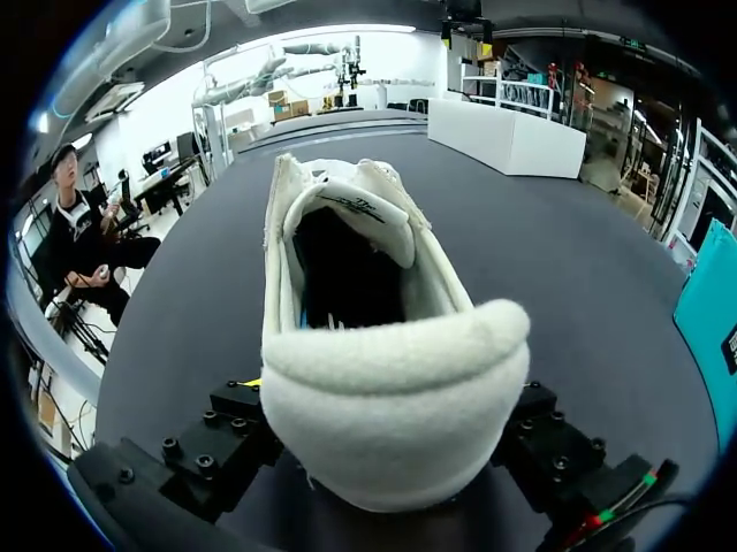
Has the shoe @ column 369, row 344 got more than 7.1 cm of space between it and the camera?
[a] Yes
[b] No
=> [b] No
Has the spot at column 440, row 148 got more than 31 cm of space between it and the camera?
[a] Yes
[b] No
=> [a] Yes
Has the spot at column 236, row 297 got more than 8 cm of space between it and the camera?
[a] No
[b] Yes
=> [b] Yes
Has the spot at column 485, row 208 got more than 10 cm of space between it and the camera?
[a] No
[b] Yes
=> [b] Yes
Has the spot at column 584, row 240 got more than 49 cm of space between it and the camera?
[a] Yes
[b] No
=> [b] No
